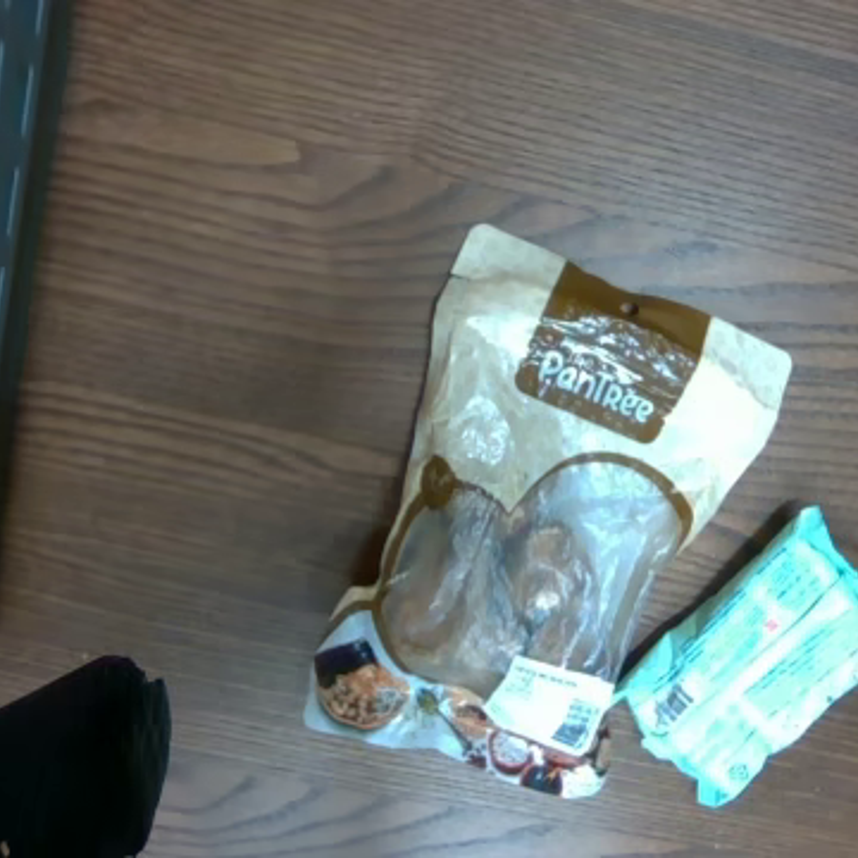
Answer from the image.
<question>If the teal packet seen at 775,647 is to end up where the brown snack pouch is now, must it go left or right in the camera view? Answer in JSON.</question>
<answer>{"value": "left"}</answer>
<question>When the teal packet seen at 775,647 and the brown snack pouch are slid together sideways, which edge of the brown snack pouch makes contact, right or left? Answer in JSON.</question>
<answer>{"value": "right"}</answer>
